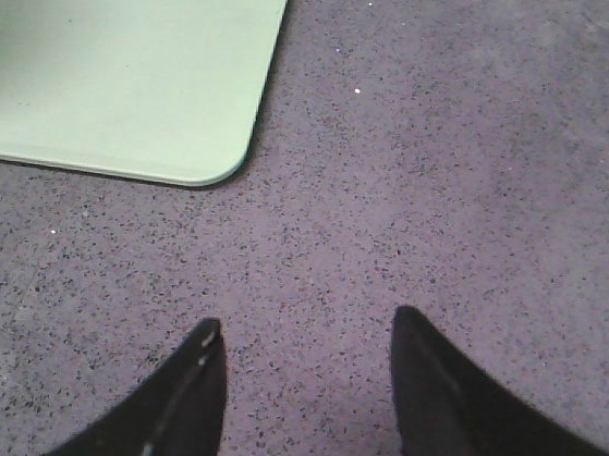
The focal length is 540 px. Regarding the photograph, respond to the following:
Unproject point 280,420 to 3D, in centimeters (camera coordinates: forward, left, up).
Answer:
(28.1, 1.2, -9.9)

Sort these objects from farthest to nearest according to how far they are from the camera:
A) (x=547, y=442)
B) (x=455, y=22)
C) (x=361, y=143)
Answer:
(x=455, y=22) > (x=361, y=143) > (x=547, y=442)

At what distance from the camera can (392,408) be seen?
0.938ft

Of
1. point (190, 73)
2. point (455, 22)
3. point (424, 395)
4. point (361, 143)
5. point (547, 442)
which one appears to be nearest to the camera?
point (547, 442)

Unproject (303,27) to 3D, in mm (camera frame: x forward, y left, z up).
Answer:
(449, 1, 170)

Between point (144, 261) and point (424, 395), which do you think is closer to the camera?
point (424, 395)

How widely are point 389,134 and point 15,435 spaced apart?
29.1 cm

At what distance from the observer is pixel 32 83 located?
396 mm

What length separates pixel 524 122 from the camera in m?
0.400

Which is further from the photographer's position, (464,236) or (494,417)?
(464,236)

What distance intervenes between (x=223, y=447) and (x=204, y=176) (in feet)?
0.533

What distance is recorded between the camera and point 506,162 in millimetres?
379

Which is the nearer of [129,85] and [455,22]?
[129,85]

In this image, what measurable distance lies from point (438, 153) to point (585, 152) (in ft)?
0.350

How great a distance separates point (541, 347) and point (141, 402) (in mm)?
279

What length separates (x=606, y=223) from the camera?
355mm

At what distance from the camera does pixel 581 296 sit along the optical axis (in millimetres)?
326

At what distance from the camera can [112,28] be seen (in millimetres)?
432

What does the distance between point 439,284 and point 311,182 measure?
0.107m

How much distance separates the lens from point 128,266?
32.3cm

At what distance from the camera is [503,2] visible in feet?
1.568

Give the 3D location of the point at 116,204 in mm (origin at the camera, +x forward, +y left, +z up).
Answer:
(346, 121, 16)

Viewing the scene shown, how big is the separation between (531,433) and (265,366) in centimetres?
23.5
